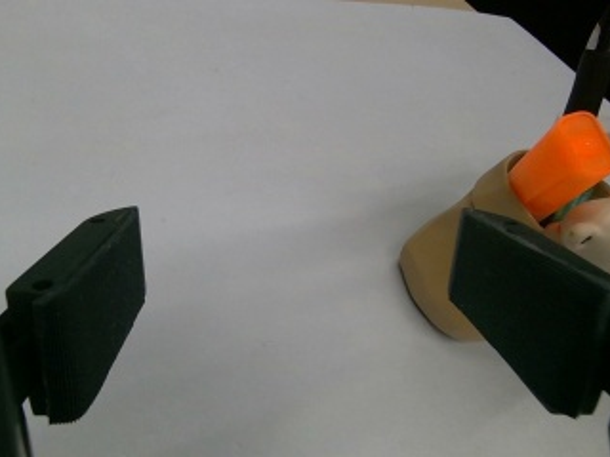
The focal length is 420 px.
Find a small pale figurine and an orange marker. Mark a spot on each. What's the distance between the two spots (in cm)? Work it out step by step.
Small pale figurine: pixel (603, 229), depth ≈ 14.4 cm
Orange marker: pixel (572, 157), depth ≈ 14.1 cm
Difference across the image ≈ 2.8 cm
Depth difference = 14.4 − 14.1 = 0.3 cm
Distance = √(difference across the image² + depth difference²) = √(2.8² + 0.3²) = 2.8 cm
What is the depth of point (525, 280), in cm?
8.2
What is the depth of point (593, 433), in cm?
21.1
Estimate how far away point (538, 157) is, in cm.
15.4
